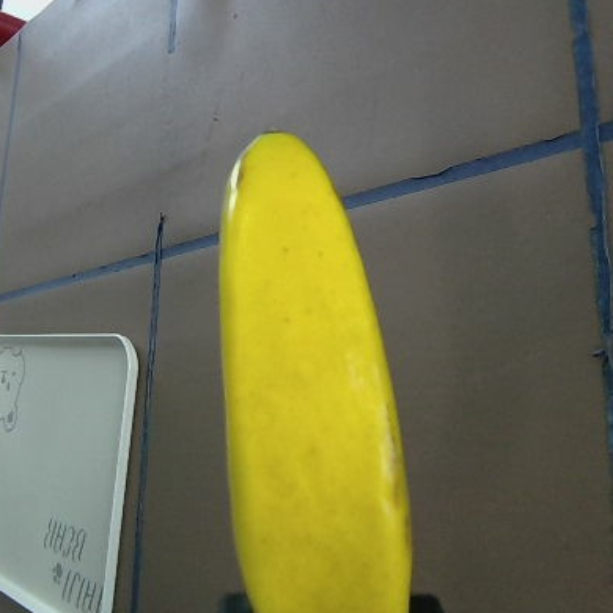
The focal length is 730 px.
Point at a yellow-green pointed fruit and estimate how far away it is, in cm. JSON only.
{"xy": [318, 484], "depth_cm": 12.2}
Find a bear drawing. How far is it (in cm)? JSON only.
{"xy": [3, 370], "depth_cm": 87.9}
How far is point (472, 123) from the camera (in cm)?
43.3
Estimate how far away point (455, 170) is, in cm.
43.5
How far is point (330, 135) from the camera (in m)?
0.52
